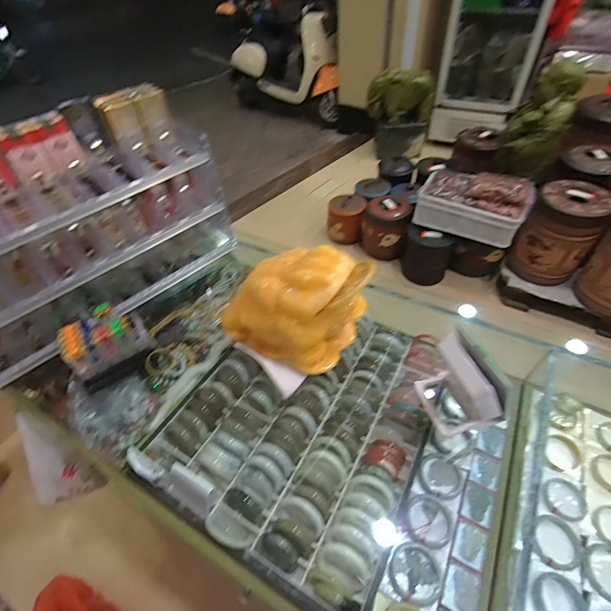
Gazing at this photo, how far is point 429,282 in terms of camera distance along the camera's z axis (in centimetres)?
208.4

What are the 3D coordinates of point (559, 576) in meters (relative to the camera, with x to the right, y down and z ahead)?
(0.359, 0.384, 0.488)

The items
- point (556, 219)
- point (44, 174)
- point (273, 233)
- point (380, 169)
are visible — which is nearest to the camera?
point (44, 174)

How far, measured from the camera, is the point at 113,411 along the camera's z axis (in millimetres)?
661

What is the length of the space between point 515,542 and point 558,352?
0.330 meters

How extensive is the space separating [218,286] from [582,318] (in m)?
1.837

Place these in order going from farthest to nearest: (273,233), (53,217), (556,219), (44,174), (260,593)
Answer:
(273,233) → (556,219) → (44,174) → (53,217) → (260,593)

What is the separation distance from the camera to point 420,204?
1.792m

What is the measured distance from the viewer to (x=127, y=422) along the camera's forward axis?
642 millimetres

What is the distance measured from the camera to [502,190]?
1.631 m

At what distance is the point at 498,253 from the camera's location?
1.845 meters

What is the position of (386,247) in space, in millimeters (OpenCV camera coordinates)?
(479, -346, 2044)

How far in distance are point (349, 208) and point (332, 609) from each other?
1942mm

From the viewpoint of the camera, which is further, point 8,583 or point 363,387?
point 8,583

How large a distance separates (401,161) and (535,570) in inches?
89.93

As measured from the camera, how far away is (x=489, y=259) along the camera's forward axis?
190.1cm

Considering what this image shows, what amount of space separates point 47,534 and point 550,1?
348.5 cm

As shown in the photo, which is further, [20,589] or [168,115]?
[20,589]

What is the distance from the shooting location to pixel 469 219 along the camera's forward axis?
5.647 feet

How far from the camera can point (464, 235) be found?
1791 millimetres

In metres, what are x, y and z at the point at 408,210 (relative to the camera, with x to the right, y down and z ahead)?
(0.614, -0.568, 2.060)

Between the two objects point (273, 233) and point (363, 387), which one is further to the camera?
point (273, 233)

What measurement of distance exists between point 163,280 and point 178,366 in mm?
205
